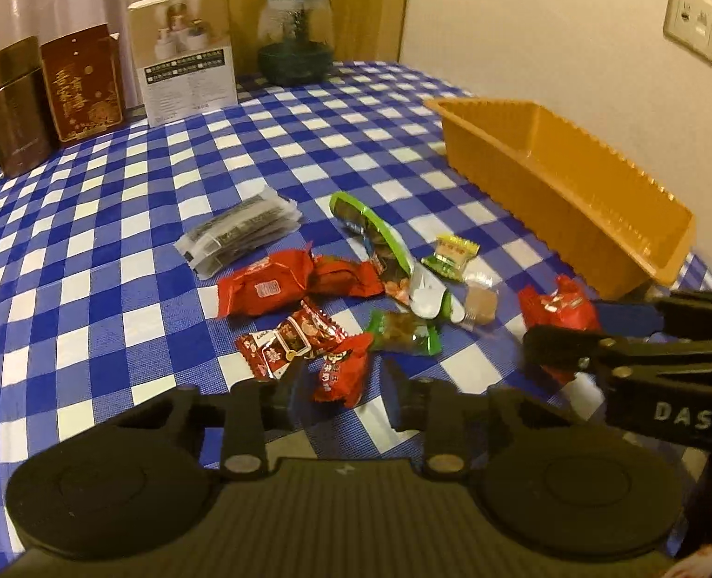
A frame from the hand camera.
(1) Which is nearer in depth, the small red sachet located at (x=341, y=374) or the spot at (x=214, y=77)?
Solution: The small red sachet located at (x=341, y=374).
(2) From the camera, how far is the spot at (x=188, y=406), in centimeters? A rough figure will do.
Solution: 8 cm.
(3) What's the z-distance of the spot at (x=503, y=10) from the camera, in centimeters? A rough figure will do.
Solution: 40 cm.
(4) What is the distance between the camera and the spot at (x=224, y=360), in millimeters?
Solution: 180 mm.
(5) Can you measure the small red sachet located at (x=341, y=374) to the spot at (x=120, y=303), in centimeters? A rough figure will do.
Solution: 16 cm.
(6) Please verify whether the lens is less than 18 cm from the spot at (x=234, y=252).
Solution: No.
